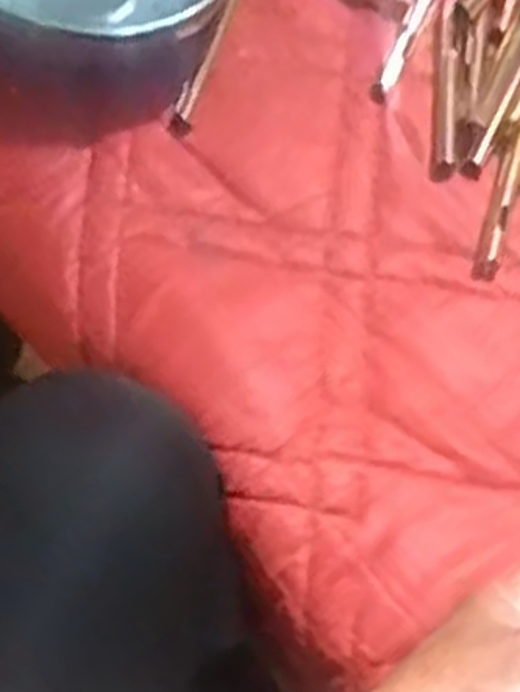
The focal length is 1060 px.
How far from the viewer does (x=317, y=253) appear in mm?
458

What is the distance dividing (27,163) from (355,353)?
16.8 centimetres

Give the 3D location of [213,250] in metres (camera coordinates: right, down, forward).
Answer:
(-0.020, -0.039, 0.453)

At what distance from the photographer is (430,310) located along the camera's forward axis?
1.471 feet

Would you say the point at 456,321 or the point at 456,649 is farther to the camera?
the point at 456,321

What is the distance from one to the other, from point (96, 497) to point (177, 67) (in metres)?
0.201

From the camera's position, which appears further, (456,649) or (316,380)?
(316,380)

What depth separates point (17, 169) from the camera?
473mm

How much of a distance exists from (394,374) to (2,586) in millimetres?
176

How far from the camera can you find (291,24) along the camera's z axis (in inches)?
20.14

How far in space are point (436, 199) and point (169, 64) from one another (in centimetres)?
12.9

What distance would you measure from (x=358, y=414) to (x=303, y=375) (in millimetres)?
27

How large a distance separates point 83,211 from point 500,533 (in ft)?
0.732

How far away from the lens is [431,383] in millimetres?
429

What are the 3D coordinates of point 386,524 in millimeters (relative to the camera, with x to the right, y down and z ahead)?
(48, 67, 395)

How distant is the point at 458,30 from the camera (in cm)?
50.4

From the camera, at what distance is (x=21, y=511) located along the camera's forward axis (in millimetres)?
362

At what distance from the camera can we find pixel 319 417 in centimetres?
41.9

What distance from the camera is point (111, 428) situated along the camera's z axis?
0.365m

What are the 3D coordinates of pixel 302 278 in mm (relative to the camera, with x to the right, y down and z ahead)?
(18, -28, 453)
